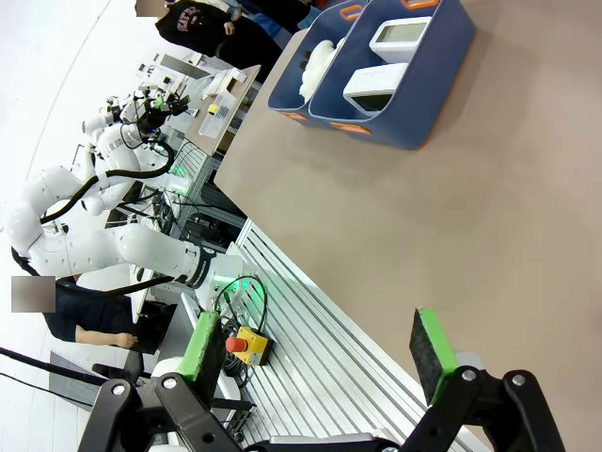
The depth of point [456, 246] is 14.1 in.
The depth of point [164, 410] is 3.5 in.
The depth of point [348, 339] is 24.2 in.
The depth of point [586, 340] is 8.3 in.
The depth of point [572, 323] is 9.0 in.
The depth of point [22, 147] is 136.8 in.
